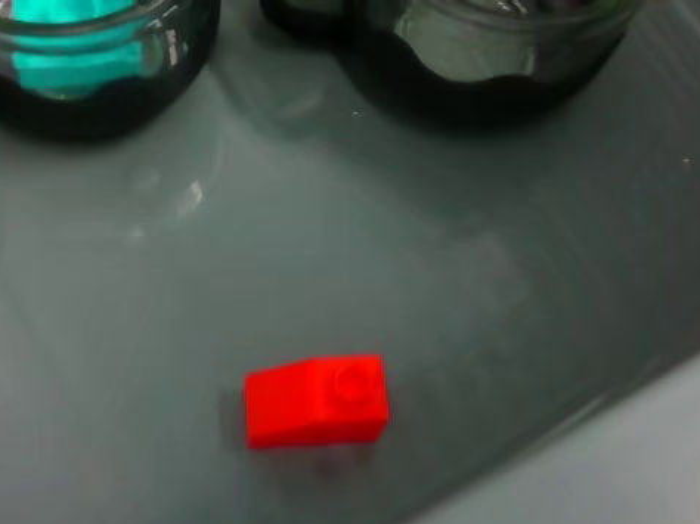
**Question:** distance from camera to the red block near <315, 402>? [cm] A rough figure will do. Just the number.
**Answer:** 20

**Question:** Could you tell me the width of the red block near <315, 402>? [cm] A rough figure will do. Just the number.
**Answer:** 3

